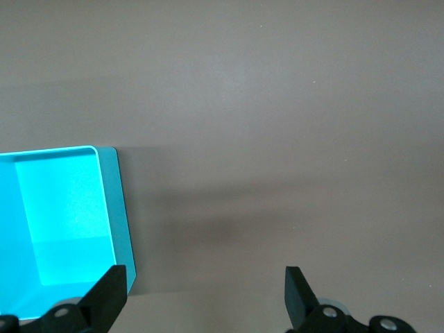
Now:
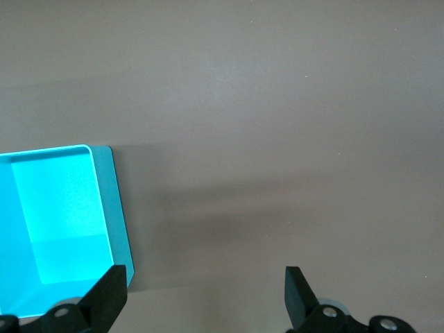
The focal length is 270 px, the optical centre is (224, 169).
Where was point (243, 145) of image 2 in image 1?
[250, 149]
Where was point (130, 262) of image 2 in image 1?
[132, 264]
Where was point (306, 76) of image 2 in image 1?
[314, 81]
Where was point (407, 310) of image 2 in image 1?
[411, 319]
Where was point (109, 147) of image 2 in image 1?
[115, 148]
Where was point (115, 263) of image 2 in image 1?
[117, 264]
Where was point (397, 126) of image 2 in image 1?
[404, 133]
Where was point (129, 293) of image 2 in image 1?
[130, 296]
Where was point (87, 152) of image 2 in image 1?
[92, 153]
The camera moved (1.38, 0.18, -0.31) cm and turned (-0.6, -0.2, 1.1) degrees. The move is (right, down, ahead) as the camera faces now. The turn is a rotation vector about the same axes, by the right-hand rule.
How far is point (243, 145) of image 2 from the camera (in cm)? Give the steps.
In image 1: (250, 149)
Lens distortion: small
Corrected for the turn = (250, 149) rotated by (0.6, 0.2, -1.1) degrees = (251, 146)
Parallax in x = 251 - 243 = 8 px, too small to triangulate
Depth by eye ≈ 56.5 cm
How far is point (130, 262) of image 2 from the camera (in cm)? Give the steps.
In image 1: (132, 264)
Lens distortion: small
Corrected for the turn = (132, 264) rotated by (0.6, 0.2, -1.1) degrees = (135, 262)
Parallax in x = 135 - 130 = 5 px, too small to triangulate
Depth by eye ≈ 59.9 cm
